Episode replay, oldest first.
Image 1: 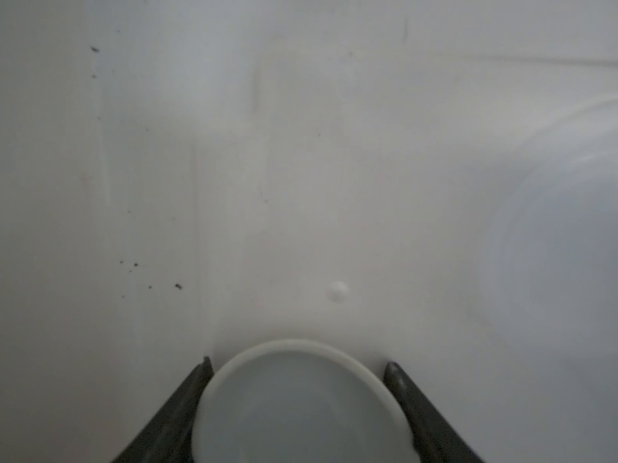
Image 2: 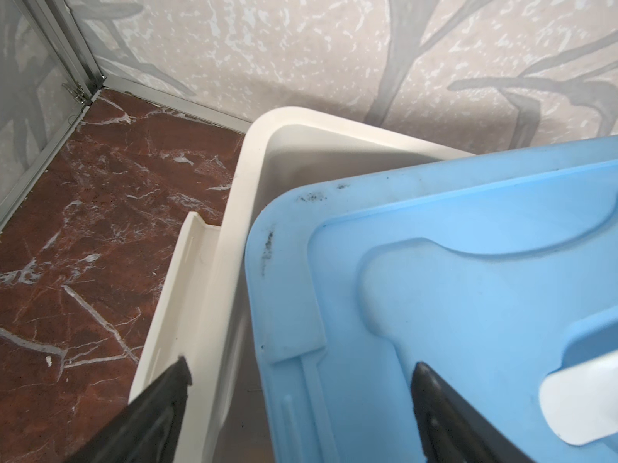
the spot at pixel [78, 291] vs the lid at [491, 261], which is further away spot at pixel [78, 291]
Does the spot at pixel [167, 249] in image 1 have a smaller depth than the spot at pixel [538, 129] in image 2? yes
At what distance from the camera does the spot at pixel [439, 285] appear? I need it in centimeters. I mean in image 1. 8.4
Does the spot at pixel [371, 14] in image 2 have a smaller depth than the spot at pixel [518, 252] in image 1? no
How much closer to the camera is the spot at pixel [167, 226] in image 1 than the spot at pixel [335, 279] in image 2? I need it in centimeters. 3.0
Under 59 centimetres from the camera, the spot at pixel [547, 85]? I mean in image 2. yes
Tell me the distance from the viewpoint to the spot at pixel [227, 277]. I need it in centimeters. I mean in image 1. 9.0
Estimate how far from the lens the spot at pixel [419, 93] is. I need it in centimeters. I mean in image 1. 7.2
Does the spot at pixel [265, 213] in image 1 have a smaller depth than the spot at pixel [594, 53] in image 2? yes
